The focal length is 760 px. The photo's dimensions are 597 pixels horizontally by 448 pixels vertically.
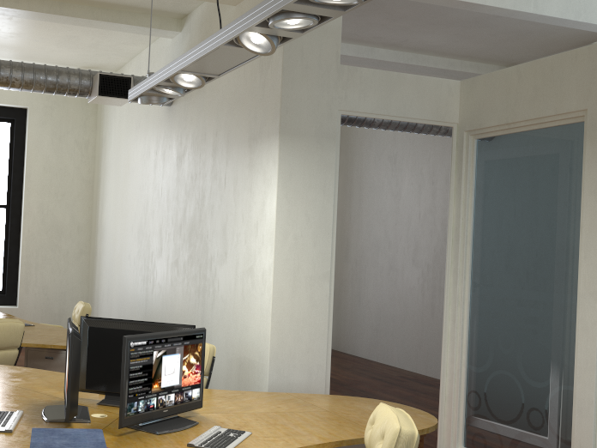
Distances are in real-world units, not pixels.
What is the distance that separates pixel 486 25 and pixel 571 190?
3494 mm

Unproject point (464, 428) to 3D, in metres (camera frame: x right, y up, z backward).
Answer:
(1.43, -1.81, -7.07)

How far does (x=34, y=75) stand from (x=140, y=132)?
2202 millimetres

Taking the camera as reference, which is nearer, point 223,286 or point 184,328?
point 184,328

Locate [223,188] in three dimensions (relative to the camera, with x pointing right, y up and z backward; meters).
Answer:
(-0.73, 0.35, -7.41)

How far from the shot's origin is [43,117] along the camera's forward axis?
12109 millimetres

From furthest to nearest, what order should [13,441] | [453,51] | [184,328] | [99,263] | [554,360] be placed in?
[99,263], [453,51], [554,360], [184,328], [13,441]

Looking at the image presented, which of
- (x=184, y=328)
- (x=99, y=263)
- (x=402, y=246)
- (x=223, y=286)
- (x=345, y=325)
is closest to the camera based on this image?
(x=184, y=328)

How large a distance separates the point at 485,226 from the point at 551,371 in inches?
53.7

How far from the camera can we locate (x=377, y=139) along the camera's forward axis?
13.6 m

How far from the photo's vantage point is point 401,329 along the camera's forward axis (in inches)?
501

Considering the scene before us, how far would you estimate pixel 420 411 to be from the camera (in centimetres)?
548

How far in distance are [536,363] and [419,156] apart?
6539 millimetres

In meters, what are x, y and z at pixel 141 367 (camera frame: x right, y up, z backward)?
(-0.88, -0.81, -4.18)

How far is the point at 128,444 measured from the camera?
3919 millimetres

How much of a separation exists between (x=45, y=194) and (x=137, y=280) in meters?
3.29

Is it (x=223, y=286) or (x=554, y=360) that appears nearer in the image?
(x=554, y=360)

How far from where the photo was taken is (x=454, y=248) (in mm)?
7208

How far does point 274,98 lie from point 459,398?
122 inches

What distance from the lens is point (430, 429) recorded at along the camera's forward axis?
5003 mm

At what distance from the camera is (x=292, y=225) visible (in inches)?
254

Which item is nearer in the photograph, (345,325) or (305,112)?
(305,112)

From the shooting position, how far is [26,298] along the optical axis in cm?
1195
